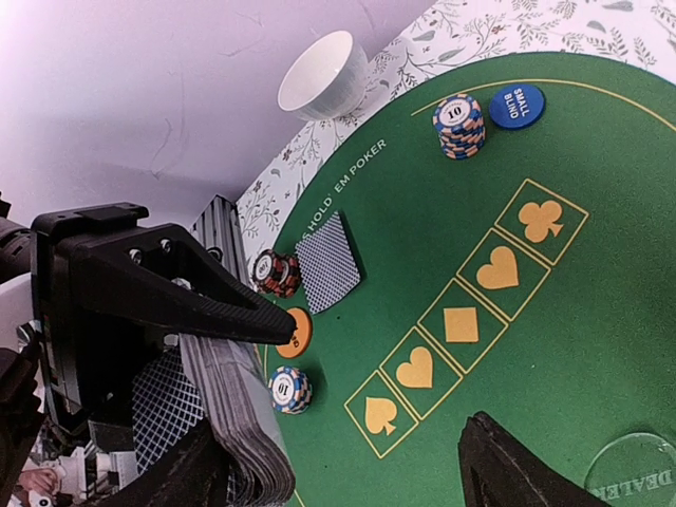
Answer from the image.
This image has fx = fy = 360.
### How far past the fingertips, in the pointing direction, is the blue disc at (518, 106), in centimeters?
21.2

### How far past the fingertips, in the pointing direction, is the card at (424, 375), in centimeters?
11.6

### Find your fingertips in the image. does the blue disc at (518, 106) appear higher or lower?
higher

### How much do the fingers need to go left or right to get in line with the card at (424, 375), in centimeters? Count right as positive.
+5.8

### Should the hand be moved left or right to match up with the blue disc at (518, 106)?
right

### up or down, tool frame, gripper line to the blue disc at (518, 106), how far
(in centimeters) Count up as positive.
+8.7

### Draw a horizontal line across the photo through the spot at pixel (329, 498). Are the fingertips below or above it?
above

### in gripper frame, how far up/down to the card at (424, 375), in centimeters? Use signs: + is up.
-9.3

